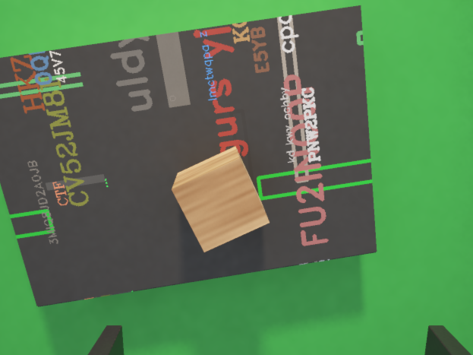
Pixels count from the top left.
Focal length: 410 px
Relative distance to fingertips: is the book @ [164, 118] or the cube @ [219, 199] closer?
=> cube
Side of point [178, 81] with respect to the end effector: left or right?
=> left
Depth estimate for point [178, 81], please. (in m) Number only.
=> 0.192
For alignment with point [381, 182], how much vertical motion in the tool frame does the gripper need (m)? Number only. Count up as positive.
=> 0.024
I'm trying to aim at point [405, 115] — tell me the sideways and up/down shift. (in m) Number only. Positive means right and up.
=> (0.083, 0.062)
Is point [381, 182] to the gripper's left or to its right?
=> right
